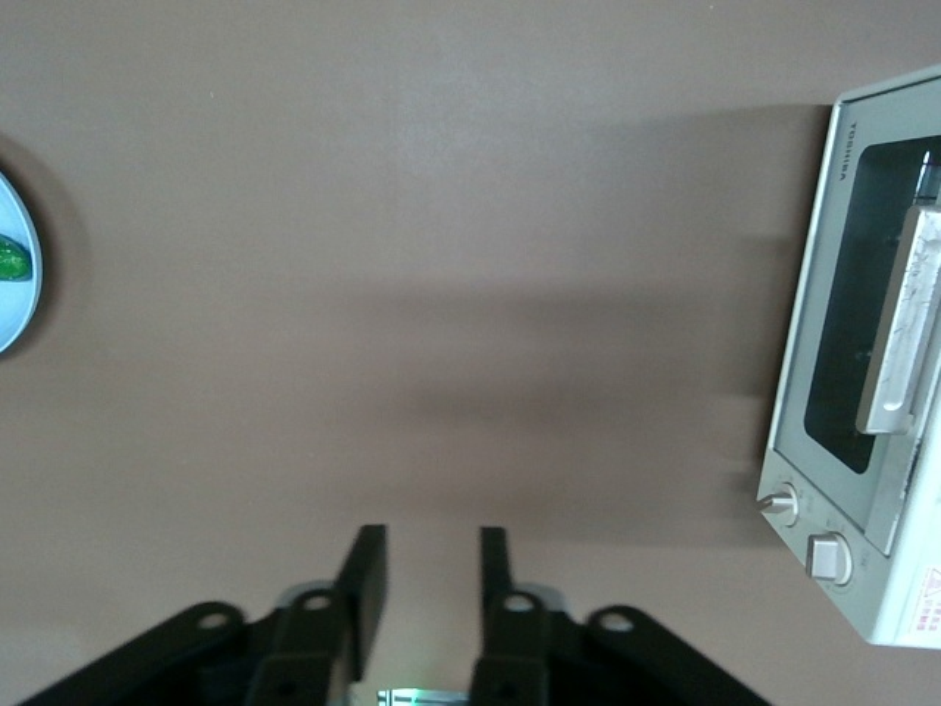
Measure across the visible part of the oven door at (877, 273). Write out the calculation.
Actual size: about 28.9 cm
Endpoints: (836, 504), (912, 87)
Size in pixels = sqrt((912 - 836)^2 + (504 - 87)^2) = 424 px
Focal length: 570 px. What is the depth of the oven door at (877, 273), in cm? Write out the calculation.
Distance = focal length * actual size / size in pixels = 570 * 28.9 / 424 = 38.9 cm
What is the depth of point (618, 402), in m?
0.544
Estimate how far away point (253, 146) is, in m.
0.491
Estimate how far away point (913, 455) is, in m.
0.338
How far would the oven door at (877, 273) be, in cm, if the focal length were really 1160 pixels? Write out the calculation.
Distance = focal length * actual size / size in pixels = 1160 * 28.9 / 424 = 79.1 cm
